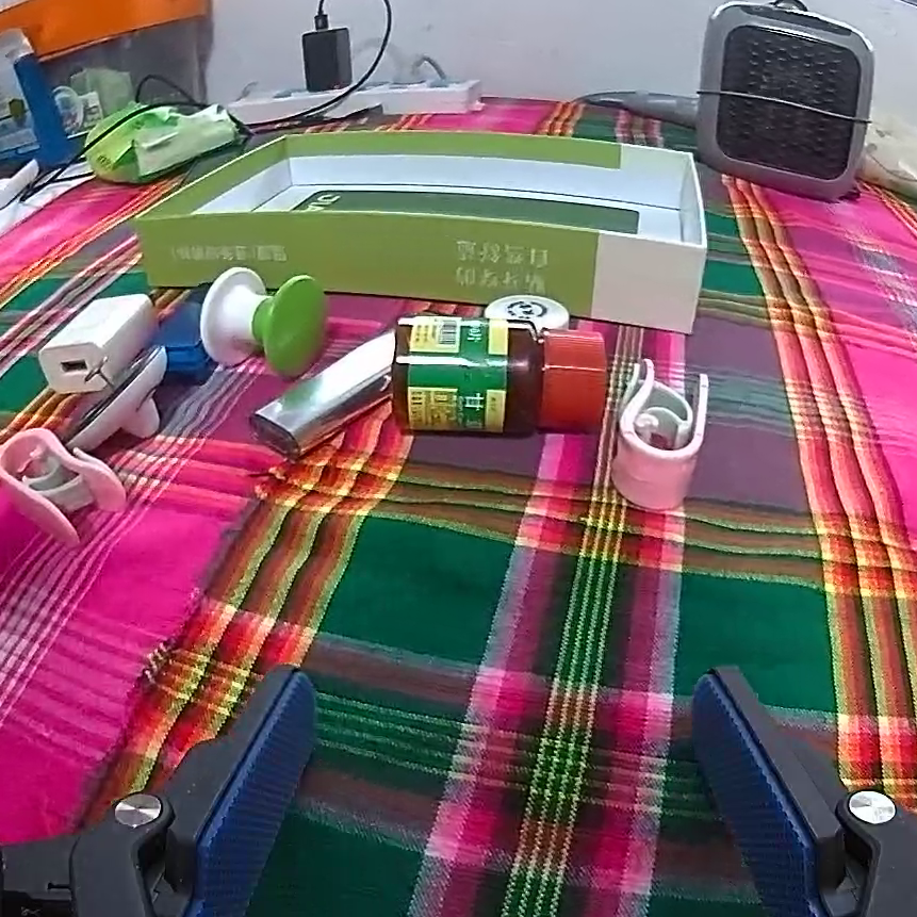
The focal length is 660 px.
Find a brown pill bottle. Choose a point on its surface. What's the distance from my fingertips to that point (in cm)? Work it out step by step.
Where the fingertips would meet: pixel (503, 688), depth ≈ 12.9 cm
Brown pill bottle: pixel (458, 372), depth ≈ 16.0 cm
Forward = object depth − fingertip depth = 16.0 − 12.9 = 3.1 cm
Right of the fingertips ≈ -1.1 cm
Down from the fingertips ≈ -7.0 cm
Distance = √(forward² + right² + down²) = √(3.1² + (-1.1)² + (-7.0)²) = 7.7 cm
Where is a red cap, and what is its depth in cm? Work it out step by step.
Pixel: (576, 362)
Opposite edges: (571, 430), (575, 330)
Size in pixels = √((575 − 571)² + (430 − 330)²) = 100 px
Physical size ≈ 2.6 cm
Depth = focal length × physical size / size in pixels = 660 × 2.6 / 100 = 17.2 cm
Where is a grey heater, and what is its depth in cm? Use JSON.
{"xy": [783, 94], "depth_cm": 33.0}
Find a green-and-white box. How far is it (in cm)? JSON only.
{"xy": [541, 238], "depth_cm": 20.9}
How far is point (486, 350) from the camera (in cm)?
16.0
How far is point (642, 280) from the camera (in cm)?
21.2
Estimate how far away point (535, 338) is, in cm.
16.4
